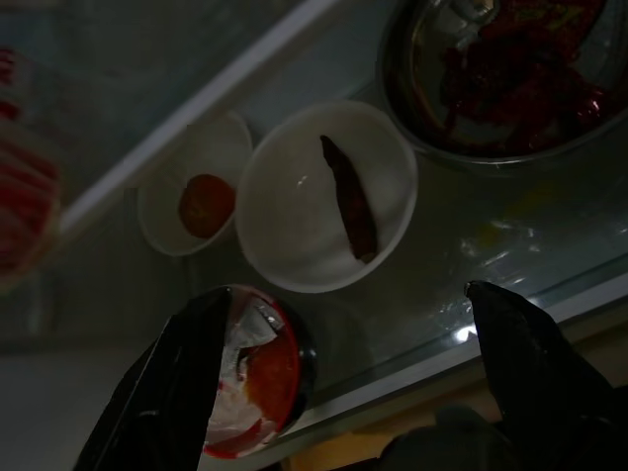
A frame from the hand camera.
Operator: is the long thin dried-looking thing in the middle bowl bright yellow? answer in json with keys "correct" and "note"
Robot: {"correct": false, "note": "it's not bright yellow, it's a dark reddish brown"}
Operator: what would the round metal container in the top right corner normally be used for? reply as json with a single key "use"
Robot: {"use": "holding or serving food"}
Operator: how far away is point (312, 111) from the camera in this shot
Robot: 33.9 centimetres
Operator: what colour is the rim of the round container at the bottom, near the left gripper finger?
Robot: red
